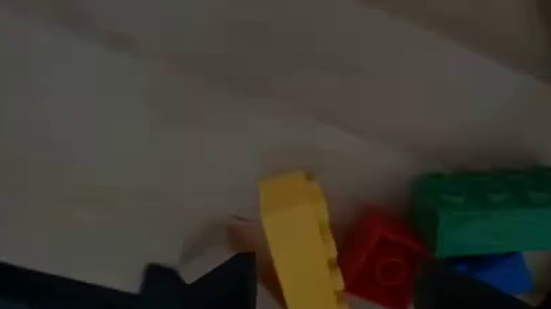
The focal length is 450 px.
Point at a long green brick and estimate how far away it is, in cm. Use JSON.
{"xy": [506, 212], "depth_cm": 16.2}
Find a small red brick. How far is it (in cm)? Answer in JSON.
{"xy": [382, 258], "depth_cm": 17.8}
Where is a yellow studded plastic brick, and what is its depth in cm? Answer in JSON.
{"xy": [305, 258], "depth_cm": 15.9}
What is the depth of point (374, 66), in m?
0.165
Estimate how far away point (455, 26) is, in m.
0.161
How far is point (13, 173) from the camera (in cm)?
17.1
